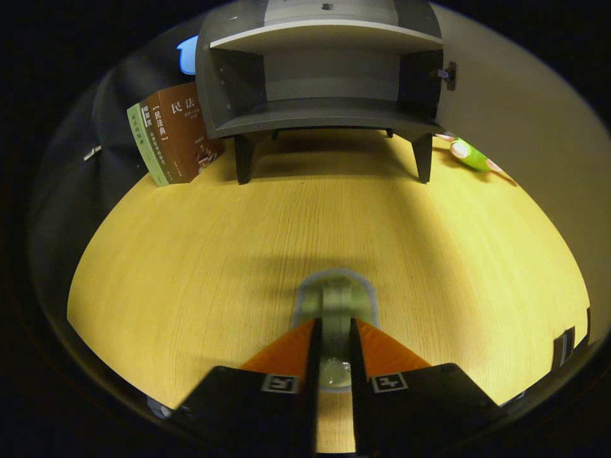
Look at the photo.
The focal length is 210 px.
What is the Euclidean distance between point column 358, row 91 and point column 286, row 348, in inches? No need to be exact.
about 25in

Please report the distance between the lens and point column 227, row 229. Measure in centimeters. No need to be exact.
about 29cm

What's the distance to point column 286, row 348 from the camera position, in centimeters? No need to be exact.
about 10cm

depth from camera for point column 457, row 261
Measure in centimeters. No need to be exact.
about 20cm

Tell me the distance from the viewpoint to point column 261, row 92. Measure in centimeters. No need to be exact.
about 43cm

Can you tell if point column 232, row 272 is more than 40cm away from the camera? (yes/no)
no

